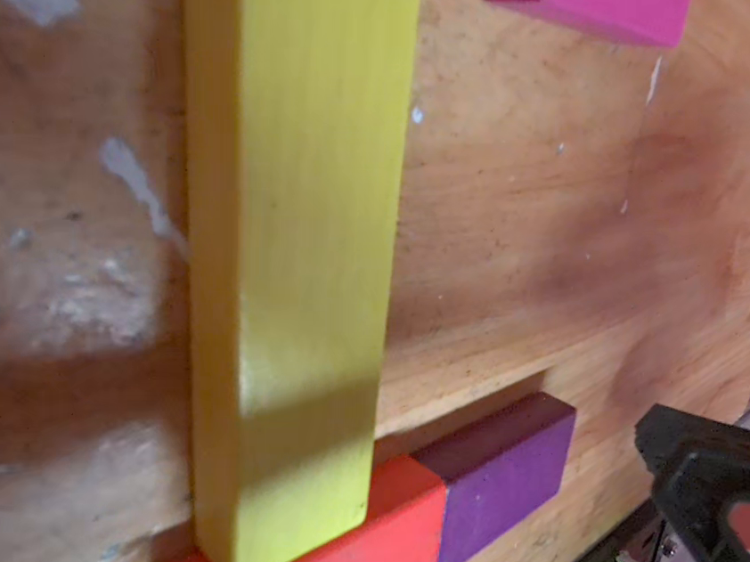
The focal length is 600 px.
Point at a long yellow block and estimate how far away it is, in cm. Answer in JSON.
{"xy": [302, 2], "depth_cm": 7.1}
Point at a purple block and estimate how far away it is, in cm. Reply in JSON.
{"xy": [498, 462], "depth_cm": 14.8}
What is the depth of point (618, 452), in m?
0.26
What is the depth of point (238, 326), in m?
0.08
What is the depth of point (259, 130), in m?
0.07
